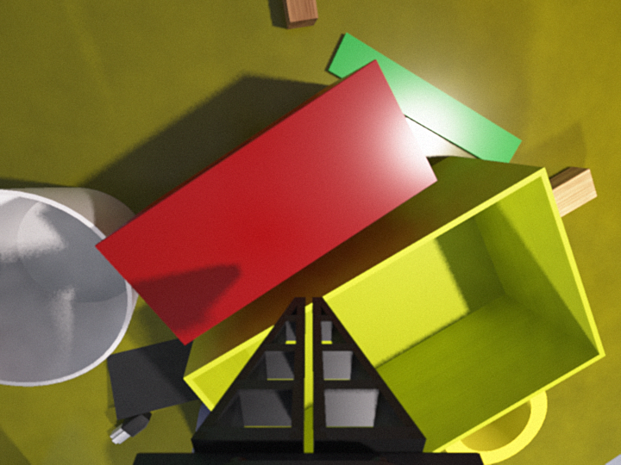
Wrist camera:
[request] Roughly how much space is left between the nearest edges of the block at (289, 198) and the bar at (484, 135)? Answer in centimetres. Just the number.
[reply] 0.8
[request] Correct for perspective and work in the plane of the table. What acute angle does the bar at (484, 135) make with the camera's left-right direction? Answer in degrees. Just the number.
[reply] 26
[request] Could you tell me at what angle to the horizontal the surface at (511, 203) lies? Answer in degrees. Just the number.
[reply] 90
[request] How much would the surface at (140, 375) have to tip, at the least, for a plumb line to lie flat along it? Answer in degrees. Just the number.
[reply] 67
